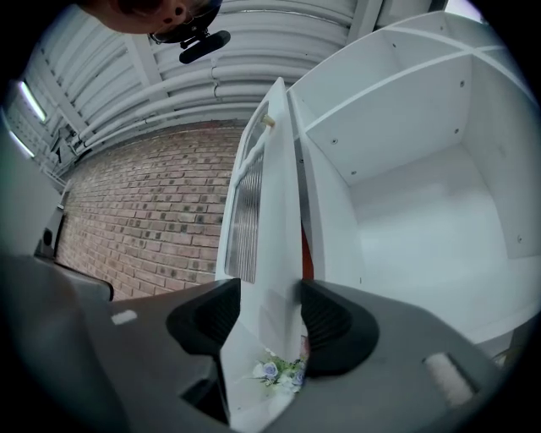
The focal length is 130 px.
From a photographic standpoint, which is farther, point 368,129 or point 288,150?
point 368,129

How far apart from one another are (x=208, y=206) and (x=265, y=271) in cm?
64.7

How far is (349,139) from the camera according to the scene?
0.209 metres

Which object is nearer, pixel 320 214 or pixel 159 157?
pixel 320 214

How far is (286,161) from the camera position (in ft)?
0.423

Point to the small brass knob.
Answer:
(270, 123)

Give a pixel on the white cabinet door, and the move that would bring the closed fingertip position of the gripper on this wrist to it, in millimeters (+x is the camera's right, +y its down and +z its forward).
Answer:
[272,211], offset (9, -57, 18)

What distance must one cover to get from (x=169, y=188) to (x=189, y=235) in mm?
377

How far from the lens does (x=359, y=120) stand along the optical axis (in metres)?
0.169

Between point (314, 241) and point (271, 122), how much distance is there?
17.2 centimetres

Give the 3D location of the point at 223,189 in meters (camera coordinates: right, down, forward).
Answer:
(-0.270, -0.144, 0.705)

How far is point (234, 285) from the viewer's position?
87mm

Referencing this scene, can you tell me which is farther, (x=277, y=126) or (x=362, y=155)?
(x=362, y=155)

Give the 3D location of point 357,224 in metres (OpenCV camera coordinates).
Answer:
(0.232, 0.026, 0.304)

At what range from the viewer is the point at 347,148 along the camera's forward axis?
231 mm

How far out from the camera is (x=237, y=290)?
8.9 cm

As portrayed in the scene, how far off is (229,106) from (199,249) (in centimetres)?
113.9

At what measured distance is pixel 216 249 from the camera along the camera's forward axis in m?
0.580

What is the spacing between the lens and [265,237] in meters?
0.123
